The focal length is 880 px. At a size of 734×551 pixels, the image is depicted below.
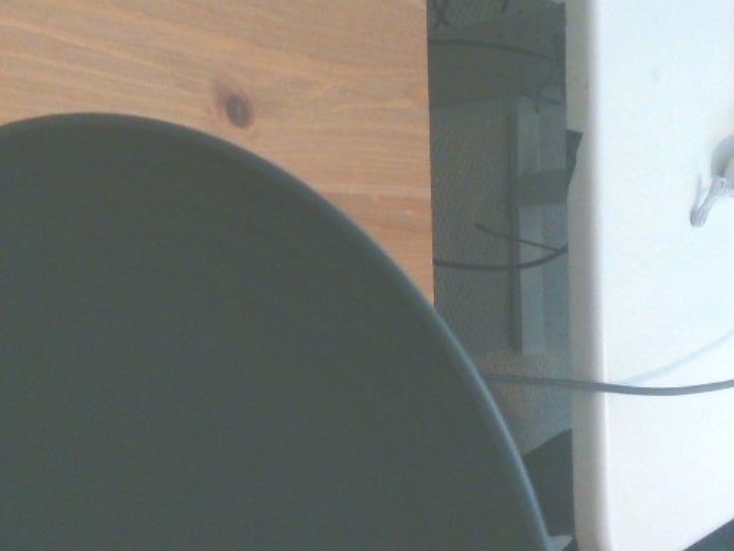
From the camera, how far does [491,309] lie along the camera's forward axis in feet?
6.344

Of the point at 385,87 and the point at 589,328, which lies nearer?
the point at 385,87

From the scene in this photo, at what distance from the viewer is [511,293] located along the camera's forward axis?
199.9cm

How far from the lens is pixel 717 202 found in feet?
2.267

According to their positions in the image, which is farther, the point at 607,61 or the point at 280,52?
the point at 607,61

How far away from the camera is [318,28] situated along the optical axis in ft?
1.242

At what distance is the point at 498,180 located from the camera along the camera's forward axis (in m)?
1.972

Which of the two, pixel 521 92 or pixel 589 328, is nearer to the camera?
pixel 589 328

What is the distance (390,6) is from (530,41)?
38.2 cm

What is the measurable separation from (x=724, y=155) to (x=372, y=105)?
1.347 ft

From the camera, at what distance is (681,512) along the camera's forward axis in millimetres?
617

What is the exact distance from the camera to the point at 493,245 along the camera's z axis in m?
1.952

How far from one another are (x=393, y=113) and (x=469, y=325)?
1480mm

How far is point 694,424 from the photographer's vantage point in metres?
0.639

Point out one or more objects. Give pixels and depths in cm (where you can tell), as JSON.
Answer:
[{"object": "plate", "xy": [174, 382]}, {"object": "wooden table", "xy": [160, 19], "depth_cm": 31.6}]

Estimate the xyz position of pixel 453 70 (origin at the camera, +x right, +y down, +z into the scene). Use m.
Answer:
(0.080, -0.192, 0.816)

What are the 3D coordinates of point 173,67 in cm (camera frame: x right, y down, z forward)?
(-7.1, -7.6, 32.1)

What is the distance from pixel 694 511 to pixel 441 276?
1.185 m
